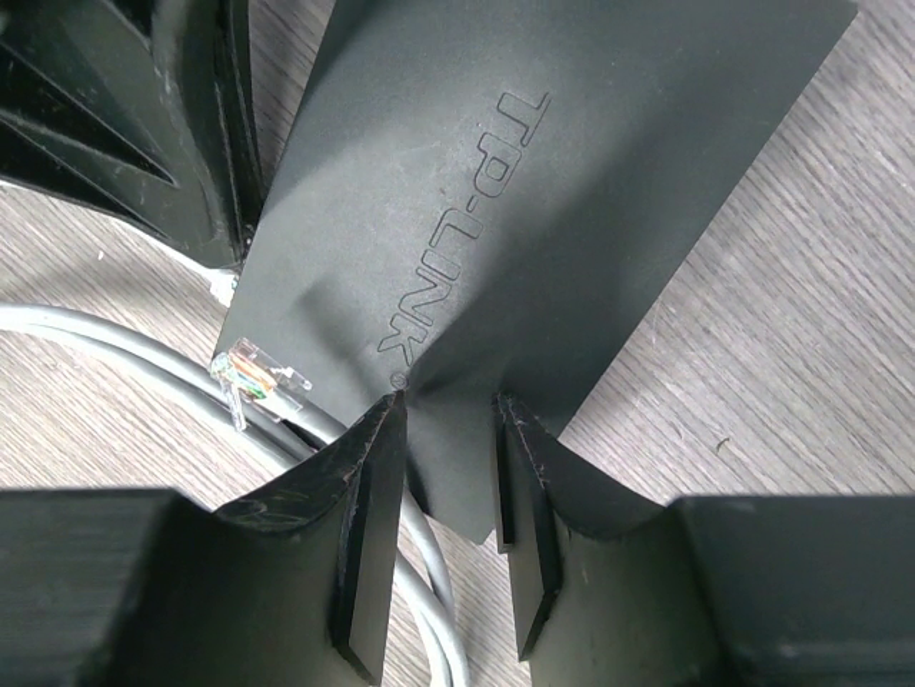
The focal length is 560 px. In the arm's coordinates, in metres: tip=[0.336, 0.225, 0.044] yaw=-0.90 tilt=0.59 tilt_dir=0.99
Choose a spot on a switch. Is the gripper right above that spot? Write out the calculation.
Switch: pixel (572, 172)
Spot straight below the gripper: (453, 401)
Gap right in the picture ≈ 0.028 m
Gap up in the picture ≈ 0.062 m
Picture right, in the arm's axes = (cos(yaw), sin(yaw)) = (cos(-0.90), sin(-0.90)) = (0.622, -0.783)
Picture up, in the arm's axes = (-sin(yaw), cos(yaw)) = (0.783, 0.622)
Move = gap right × picture right + gap up × picture up = 0.028 × (0.622, -0.783) + 0.062 × (0.783, 0.622) = (0.066, 0.017) m
Target = tip + move = (0.336, 0.225) + (0.066, 0.017) = (0.402, 0.242) m
Distance to move = √(0.066² + 0.017²) = 0.068 m
Lined up (within 0.02 m)? 0.068 ≥ 0.02, so no
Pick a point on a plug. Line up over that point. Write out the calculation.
Plug: pixel (258, 375)
Spot straight below the gripper: (453, 401)
Gap right in the picture ≈ -0.041 m
Gap up in the picture ≈ 0.015 m
Picture right, in the arm's axes = (cos(yaw), sin(yaw)) = (cos(-0.90), sin(-0.90)) = (0.622, -0.783)
Picture up, in the arm's axes = (-sin(yaw), cos(yaw)) = (0.783, 0.622)
Move = gap right × picture right + gap up × picture up = -0.041 × (0.622, -0.783) + 0.015 × (0.783, 0.622) = (-0.014, 0.041) m
Target = tip + move = (0.336, 0.225) + (-0.014, 0.041) = (0.322, 0.266) m
Distance to move = √((-0.014)² + 0.041²) = 0.043 m
Lined up to begin with (within 0.02 m)? 0.043 ≥ 0.02, so no
